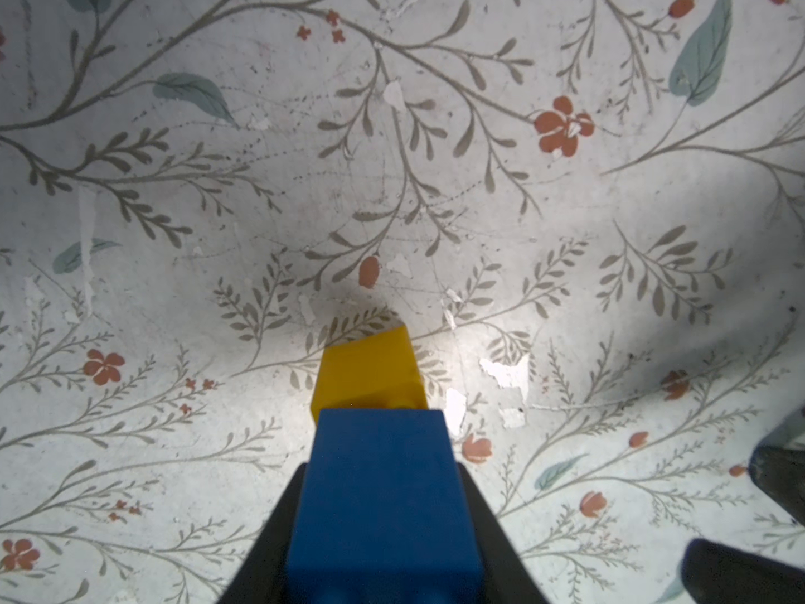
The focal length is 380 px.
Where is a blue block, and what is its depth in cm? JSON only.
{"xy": [383, 544], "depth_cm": 6.4}
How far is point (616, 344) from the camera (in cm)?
14.4
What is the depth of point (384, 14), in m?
0.12
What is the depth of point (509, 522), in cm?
15.8
